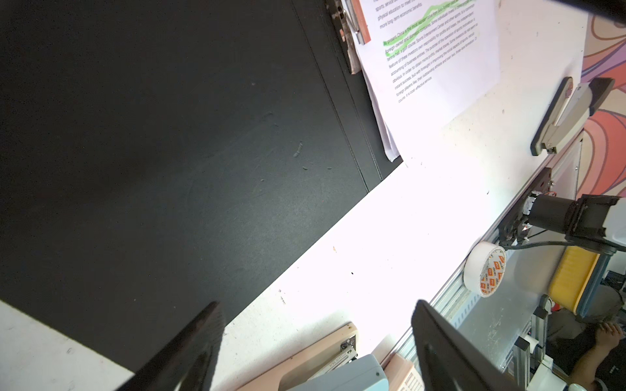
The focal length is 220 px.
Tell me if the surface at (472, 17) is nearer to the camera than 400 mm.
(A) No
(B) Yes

B

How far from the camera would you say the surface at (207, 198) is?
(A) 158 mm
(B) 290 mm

A

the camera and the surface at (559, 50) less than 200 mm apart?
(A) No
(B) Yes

A

